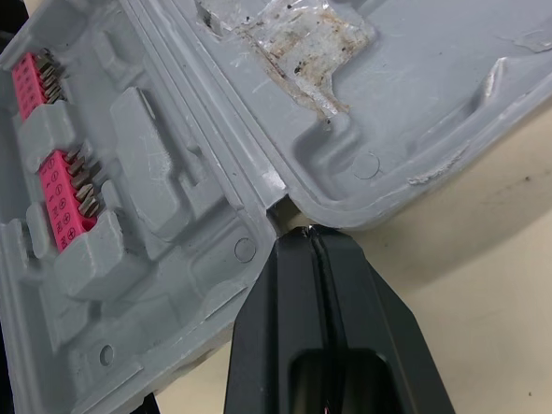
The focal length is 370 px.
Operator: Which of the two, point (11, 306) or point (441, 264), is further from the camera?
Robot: point (11, 306)
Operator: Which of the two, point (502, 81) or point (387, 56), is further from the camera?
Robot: point (387, 56)
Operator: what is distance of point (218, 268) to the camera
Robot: 12.0 cm
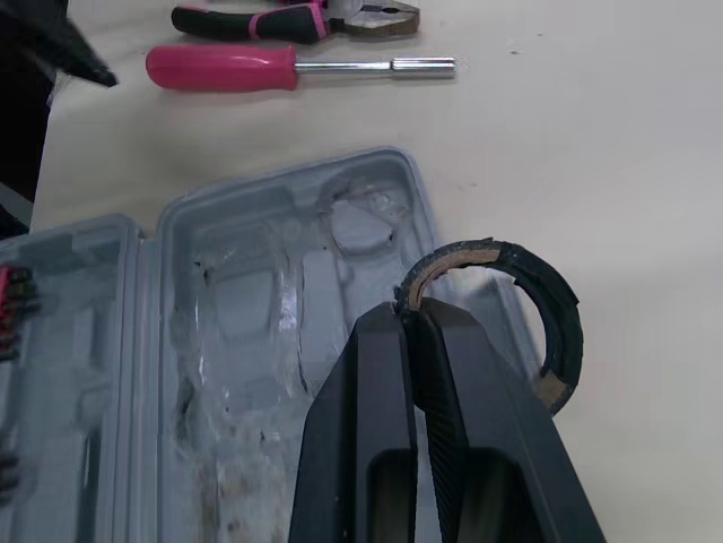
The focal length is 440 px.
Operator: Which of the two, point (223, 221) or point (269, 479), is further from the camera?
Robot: point (223, 221)
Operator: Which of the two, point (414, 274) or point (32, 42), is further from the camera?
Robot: point (32, 42)
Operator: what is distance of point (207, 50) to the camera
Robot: 24.9 cm
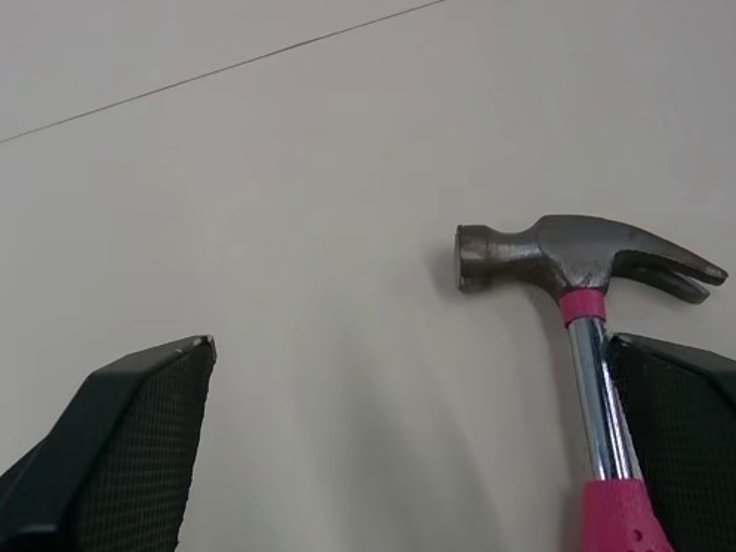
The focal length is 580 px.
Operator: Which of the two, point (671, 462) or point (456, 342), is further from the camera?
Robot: point (456, 342)
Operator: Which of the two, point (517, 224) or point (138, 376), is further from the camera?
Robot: point (517, 224)
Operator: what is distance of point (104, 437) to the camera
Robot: 6.3 cm
